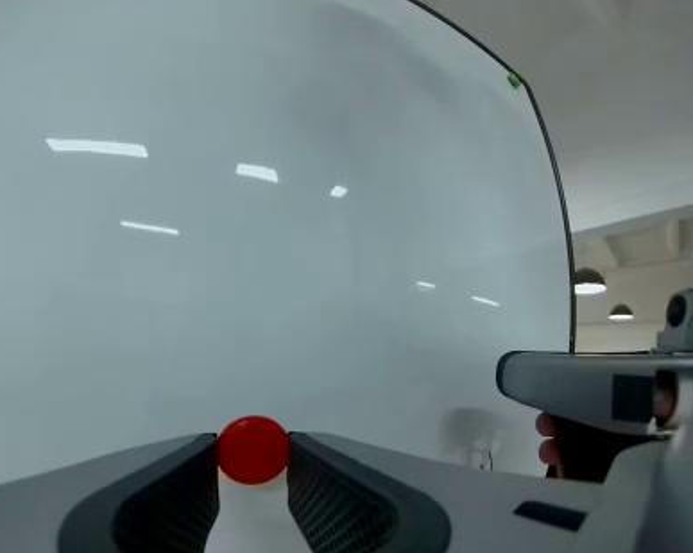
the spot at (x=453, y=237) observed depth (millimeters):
242
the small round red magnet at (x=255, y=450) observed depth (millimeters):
96
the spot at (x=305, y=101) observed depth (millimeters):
191
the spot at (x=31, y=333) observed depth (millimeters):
82
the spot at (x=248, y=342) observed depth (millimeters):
147
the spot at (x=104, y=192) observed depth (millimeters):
115
